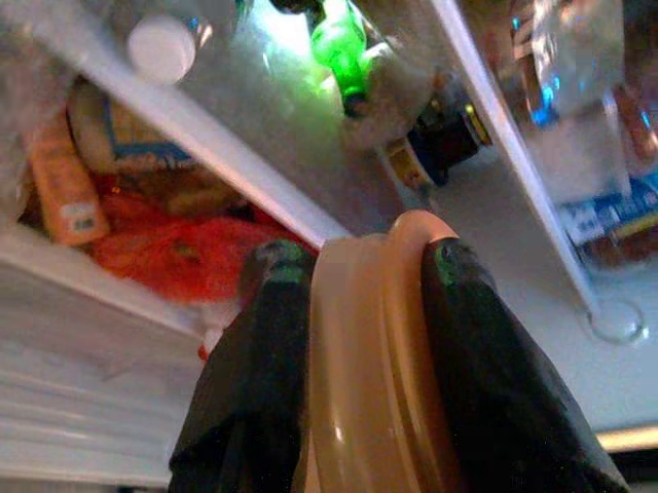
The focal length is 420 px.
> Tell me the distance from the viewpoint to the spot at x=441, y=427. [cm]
6.7 centimeters.
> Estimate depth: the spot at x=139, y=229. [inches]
15.1 inches from the camera.
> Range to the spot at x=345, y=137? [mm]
I'd say 459 millimeters.
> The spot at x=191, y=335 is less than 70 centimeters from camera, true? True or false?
true
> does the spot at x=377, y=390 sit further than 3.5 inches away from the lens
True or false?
false
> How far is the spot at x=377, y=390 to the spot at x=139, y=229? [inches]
Estimated: 14.5 inches.
